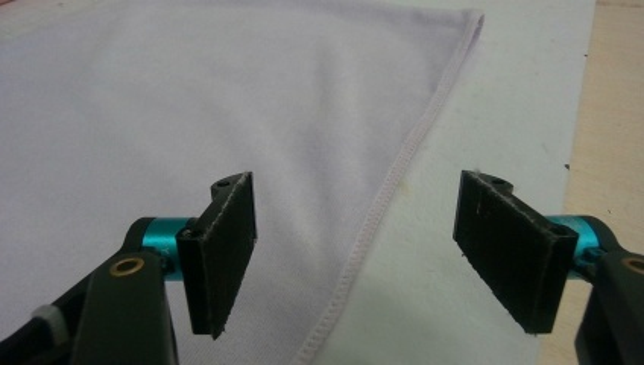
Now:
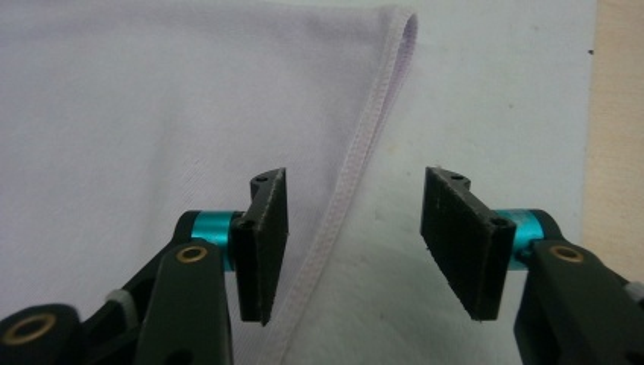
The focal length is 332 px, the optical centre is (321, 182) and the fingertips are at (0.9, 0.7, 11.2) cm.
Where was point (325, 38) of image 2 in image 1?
[425, 24]
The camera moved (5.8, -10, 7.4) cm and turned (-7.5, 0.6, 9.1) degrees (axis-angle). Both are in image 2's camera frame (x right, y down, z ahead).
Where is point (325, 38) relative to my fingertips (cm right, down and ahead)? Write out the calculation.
Match in image 1: (425, 24)
Lens distortion: small
Corrected for the turn = (425, 24) rotated by (7.5, -0.6, -9.1) degrees = (397, -48)
Disparity in y = -48 - 38 = -86 px
Pixels from centre = -48 - 182 = -230 px
Depth = (focal length * move down - pixels from centre * move ahead) / disparity = (332 * (-10) - (-230) * 7.4) / (-86) = (-3320 - (-1702)) / (-86) = -1618 / (-86) = 18.8 cm
Right of the camera = (x - centre x) * depth / focal length = (325 - 321) * 18.8 / 332 = 0.2 cm
Down from the camera = (y - centre y) * depth / focal length = (38 - 182) * 18.8 / 332 = -8.2 cm
Offset = (right, down, depth) - fingertips = (0.2, -8.2, 18.8) - (0.9, 0.7, 11.2) = (-0.7, -8.9, 7.6) cm
Between the fingers? no
